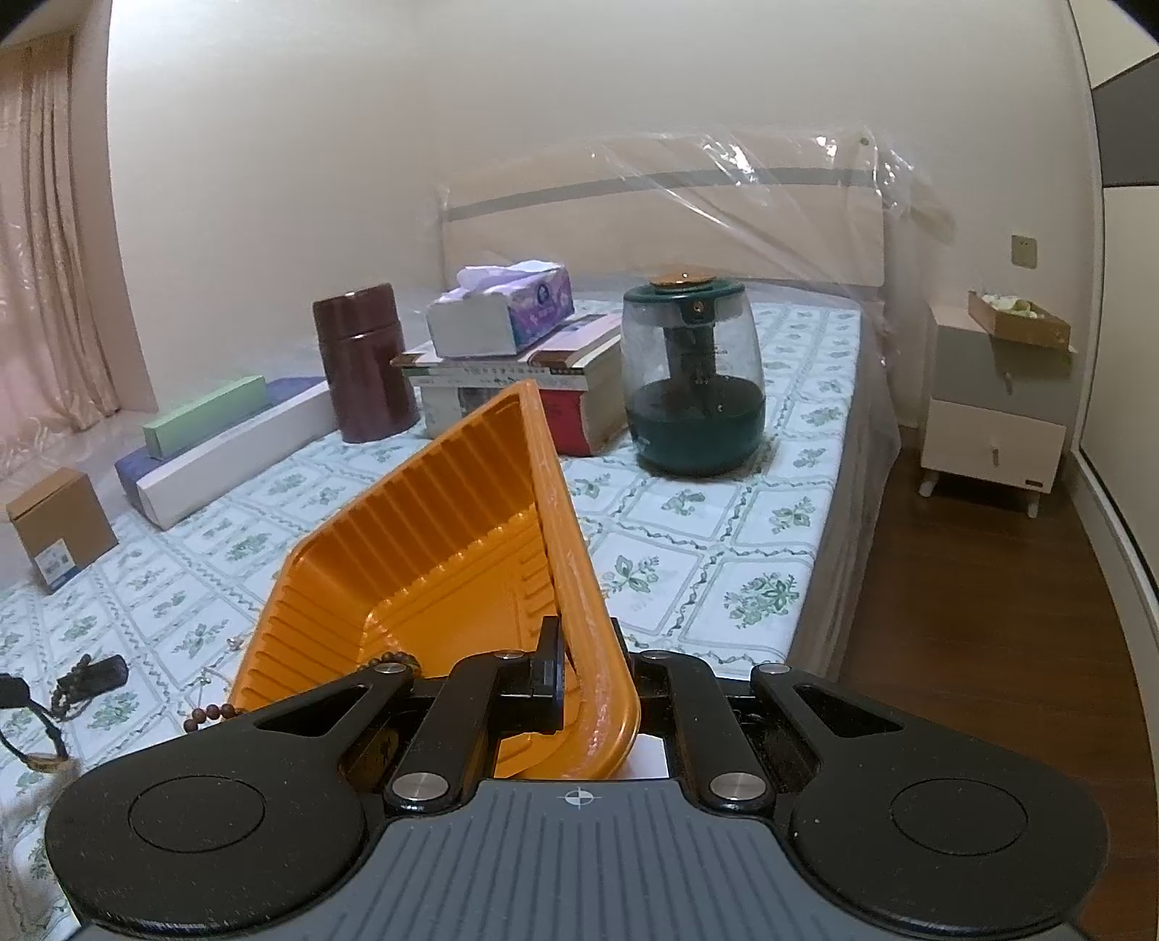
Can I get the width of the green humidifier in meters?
0.120

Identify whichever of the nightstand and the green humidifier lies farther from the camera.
nightstand

